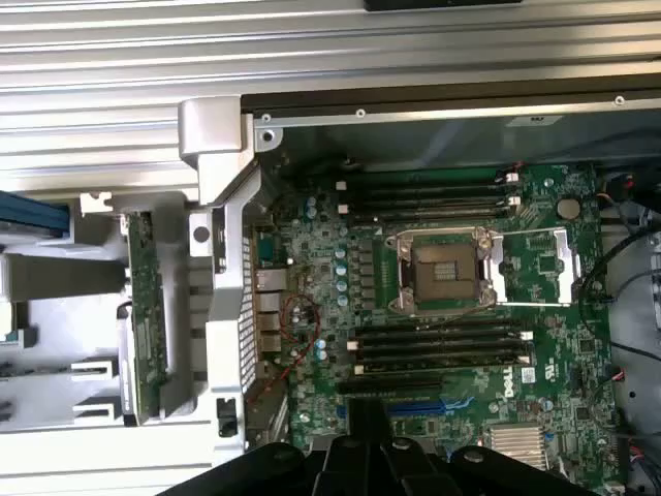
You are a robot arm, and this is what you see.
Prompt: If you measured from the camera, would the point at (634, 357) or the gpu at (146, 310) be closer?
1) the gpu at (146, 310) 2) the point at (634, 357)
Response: 1) the gpu at (146, 310)

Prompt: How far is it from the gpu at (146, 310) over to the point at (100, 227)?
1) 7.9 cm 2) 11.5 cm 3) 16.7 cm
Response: 2) 11.5 cm

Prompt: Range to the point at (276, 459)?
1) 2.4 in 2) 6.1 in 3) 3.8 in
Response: 3) 3.8 in

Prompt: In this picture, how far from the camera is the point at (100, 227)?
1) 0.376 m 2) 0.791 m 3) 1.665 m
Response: 1) 0.376 m

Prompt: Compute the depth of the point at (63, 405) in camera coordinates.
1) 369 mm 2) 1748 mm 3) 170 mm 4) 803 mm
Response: 1) 369 mm

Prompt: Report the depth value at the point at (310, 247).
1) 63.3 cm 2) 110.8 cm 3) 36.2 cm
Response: 3) 36.2 cm

